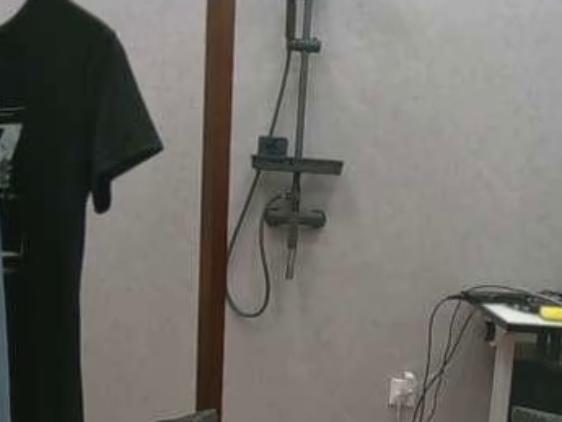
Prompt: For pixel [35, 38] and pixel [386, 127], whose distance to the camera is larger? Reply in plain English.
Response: Farther: pixel [386, 127]

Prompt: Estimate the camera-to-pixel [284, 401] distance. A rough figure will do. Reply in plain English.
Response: Depth: 2.1 m.

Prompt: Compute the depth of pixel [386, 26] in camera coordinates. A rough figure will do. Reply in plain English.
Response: About 2.0 m from the camera.

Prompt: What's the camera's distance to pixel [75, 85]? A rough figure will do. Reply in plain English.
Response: Roughly 0.8 m.

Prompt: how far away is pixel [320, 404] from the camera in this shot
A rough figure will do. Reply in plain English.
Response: About 2.0 m from the camera.

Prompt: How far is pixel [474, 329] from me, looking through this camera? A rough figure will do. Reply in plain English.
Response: 2.0 m, roughly.

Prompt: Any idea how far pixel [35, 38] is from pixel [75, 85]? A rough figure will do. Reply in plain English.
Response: Just about 0.1 m.

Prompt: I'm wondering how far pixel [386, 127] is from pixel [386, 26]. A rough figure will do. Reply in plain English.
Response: Just about 0.3 m.

